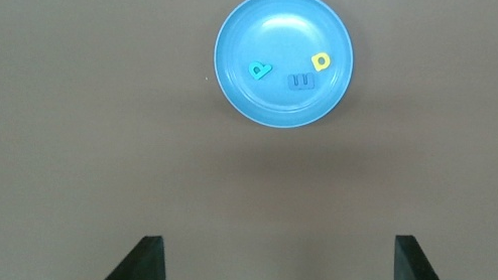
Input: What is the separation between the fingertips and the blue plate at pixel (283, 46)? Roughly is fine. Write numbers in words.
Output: Four hundred twenty-eight millimetres.
